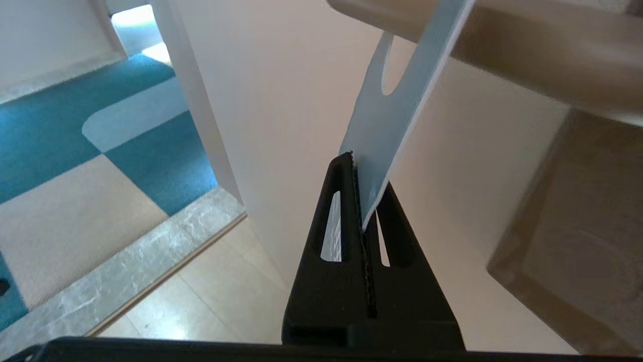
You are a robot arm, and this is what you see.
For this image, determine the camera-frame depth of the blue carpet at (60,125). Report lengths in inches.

78.1 inches.

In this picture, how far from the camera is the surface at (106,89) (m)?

2.288 meters.

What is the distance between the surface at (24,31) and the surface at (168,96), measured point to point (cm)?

114.9 centimeters.

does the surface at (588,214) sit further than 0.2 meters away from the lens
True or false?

False.

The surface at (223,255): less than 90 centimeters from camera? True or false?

False.

